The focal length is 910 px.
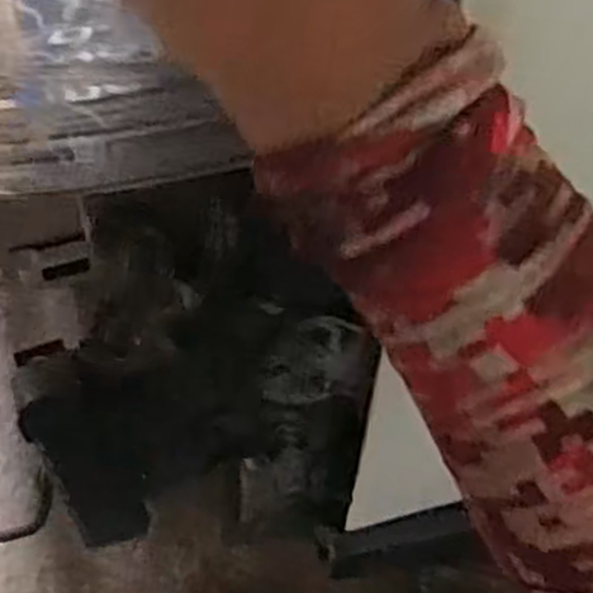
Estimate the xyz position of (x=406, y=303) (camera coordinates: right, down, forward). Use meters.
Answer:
(0.027, 0.002, 0.238)

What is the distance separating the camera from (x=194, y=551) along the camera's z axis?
1.056 metres

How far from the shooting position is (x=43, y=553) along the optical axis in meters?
1.060

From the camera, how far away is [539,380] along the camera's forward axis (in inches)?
9.31

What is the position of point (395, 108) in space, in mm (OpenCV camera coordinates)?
(21, -42, 217)

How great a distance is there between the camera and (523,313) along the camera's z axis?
0.759 feet

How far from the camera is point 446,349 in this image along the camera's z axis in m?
0.238

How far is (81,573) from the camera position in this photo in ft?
3.421

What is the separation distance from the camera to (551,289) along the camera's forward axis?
0.760 feet

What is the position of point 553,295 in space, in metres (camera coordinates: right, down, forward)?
(0.060, 0.001, 0.232)

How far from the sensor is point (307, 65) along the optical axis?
20.5cm

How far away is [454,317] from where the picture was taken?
0.769 ft
